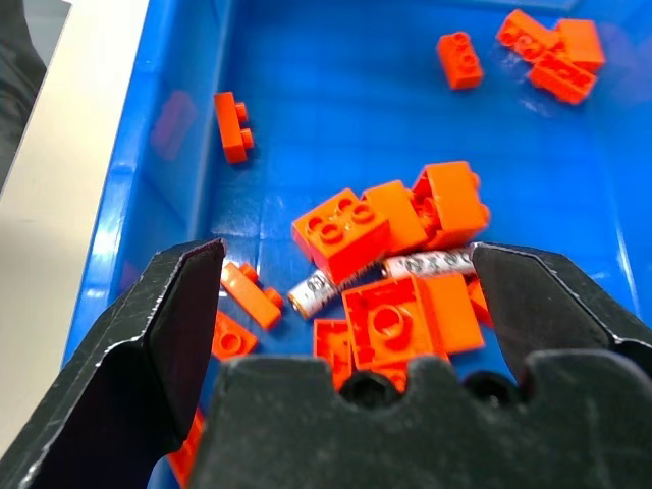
Query: Let me know the depth of pixel [314, 94]. Answer in a sentence.
Result: The depth is 8.3 in.
Query: Judging by depth only, is pixel [625, 235] nearer to the viewer than pixel [177, 74]? Yes or no?
Result: no
Query: what depth is pixel [622, 449] at
Tell me briefly.
Result: 1.6 in, roughly.
Query: Pixel [158, 160] vs pixel [327, 110]: is the first one farther from the camera? Yes or no?
Result: no
Query: What distance is pixel [467, 324] from the camera at? Answer in a sentence.
Result: The camera is 6.2 in from pixel [467, 324].
Query: Give the 3D distance separating pixel [625, 235] and pixel [177, 74]. Tell me briefly.
Result: About 8.5 in apart.
